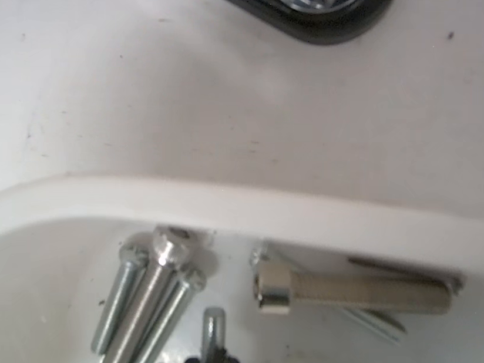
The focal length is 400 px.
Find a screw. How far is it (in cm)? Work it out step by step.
Pixel: (135, 257)
Opposite edges: (101, 353), (136, 246)
Span in the image = √((136 - 101)² + (353 - 246)²) = 113 px
Real span ≈ 3.3 cm
Depth = focal length × real span / span in the image = 400 × 3.3 / 113 = 11.7 cm
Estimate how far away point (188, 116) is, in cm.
11.8
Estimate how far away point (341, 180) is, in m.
0.108
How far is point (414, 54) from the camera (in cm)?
10.4
